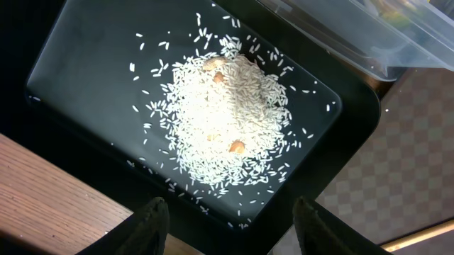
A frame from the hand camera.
Could you tell me how far to the left or right the black tray at pixel (196, 227) is from the fingers? Give it in cm. Use signs: + is left. 3.0
Up or down relative to the camera picture to get the arm pointing at the black tray at pixel (196, 227)? down
The black tray at pixel (196, 227) — depth? Give it in cm. 21.6
